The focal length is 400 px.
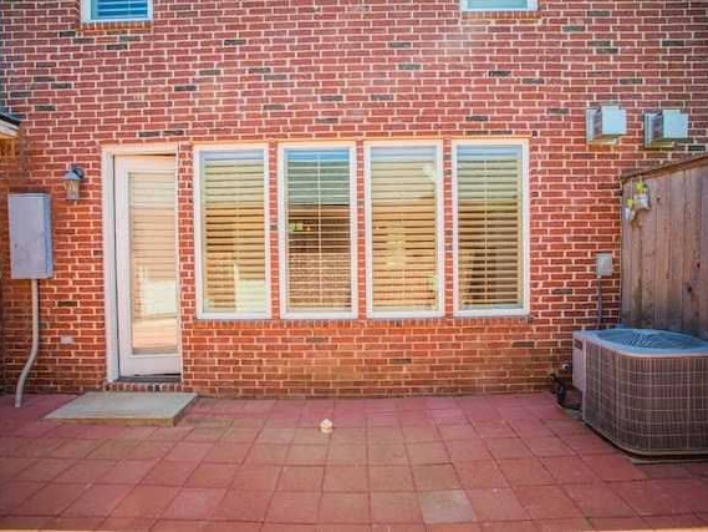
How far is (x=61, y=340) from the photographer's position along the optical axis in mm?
4510

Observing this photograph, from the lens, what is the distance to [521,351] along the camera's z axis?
4.40 meters

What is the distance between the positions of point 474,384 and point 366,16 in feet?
13.6

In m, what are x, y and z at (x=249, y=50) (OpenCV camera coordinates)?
(-1.14, -2.34, 4.36)

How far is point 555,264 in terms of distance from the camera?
4.42 metres

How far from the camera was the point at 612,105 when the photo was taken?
14.4 feet

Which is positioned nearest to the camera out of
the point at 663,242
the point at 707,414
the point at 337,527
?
the point at 337,527

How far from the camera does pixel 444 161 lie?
441 cm

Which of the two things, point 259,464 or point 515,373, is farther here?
point 515,373

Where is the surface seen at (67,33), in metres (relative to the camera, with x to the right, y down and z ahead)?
(-3.16, -2.57, 4.42)

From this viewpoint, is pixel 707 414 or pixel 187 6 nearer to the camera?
pixel 707 414

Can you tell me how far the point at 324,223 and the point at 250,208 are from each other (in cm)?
85

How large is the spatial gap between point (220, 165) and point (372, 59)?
6.68 ft

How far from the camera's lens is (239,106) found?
4.37 m

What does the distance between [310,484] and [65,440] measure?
233 cm

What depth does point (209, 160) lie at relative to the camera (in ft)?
14.9

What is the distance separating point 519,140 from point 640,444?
3.11m

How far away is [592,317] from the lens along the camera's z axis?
442 cm

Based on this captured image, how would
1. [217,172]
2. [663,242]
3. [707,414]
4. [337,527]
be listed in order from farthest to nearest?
[217,172] → [663,242] → [707,414] → [337,527]

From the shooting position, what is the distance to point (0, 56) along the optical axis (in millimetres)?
4431

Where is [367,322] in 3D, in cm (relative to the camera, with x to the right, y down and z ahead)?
(15, 61, 437)

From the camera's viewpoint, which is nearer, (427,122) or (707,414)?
(707,414)

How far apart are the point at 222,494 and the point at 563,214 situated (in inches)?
165
